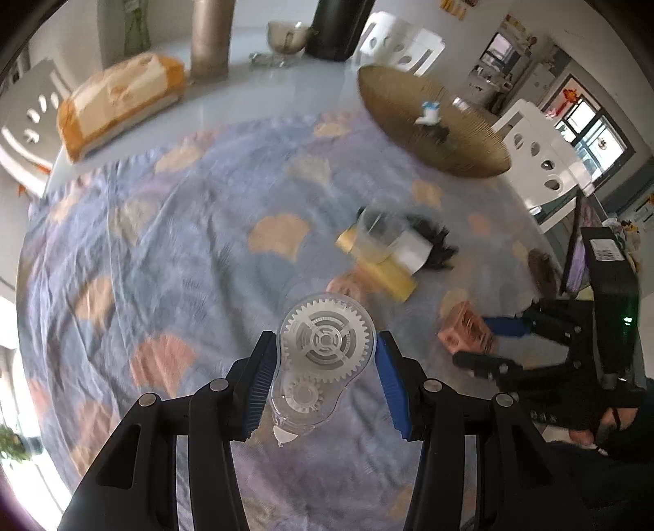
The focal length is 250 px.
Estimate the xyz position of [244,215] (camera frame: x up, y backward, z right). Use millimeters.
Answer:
(49, -206, -69)

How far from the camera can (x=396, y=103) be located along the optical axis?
349 mm

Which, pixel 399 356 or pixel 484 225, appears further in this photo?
pixel 484 225

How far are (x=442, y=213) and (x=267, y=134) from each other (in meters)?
0.229

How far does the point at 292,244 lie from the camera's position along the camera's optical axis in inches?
8.11

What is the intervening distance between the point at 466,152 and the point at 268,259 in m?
0.378

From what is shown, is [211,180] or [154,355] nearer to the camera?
[154,355]

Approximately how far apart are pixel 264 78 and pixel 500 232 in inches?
17.98

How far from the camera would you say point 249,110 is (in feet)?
0.906

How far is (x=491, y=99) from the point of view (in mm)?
2932

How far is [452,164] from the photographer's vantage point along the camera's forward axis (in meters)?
0.246

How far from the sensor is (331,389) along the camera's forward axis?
0.377ft

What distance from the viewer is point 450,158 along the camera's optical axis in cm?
23.7

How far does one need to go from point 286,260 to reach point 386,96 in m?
0.340

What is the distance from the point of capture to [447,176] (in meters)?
0.314

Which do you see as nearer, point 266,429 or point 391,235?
point 266,429

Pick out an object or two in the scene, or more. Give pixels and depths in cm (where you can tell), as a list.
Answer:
- clear correction-tape dispenser [322, 360]
- metallic cylinder [210, 36]
- blue patterned cloth [163, 253]: 17.2 cm
- clear cup [377, 239]
- bread bag [114, 102]
- bowl [285, 34]

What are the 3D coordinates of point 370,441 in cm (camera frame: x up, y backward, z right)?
(-12.4, -15.4, 3.4)
